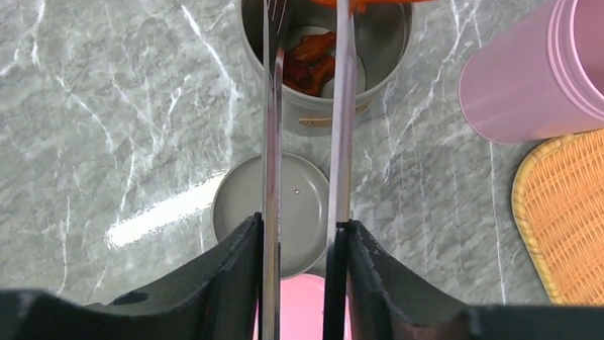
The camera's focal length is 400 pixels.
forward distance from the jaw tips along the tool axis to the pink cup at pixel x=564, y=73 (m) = 0.135
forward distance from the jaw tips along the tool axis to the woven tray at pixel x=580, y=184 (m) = 0.170
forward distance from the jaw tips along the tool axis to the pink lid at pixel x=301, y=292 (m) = 0.071
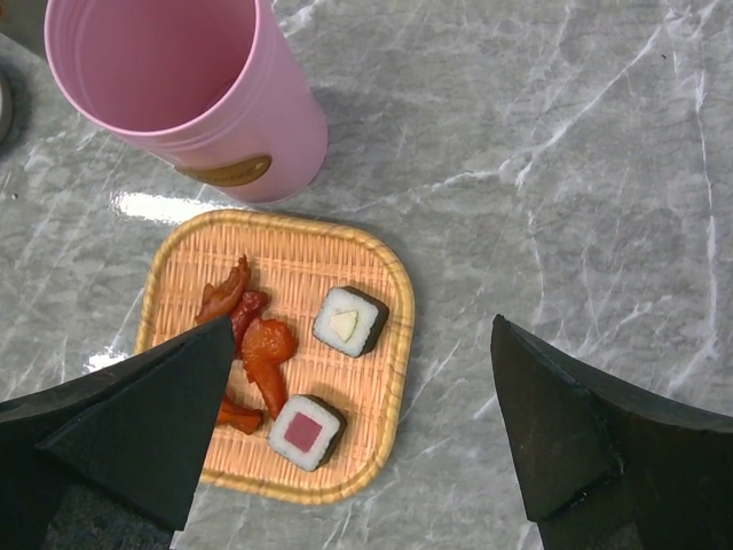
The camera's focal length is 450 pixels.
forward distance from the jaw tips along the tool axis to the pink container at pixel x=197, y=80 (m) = 0.229
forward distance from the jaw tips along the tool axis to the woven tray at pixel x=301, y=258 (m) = 0.140
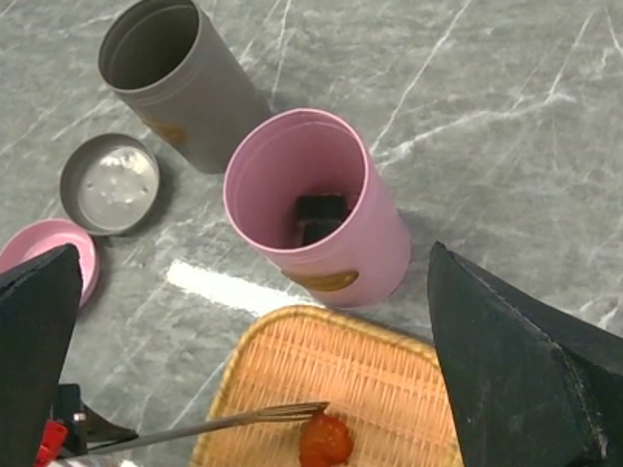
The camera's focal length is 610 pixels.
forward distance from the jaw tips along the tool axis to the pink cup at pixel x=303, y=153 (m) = 0.242
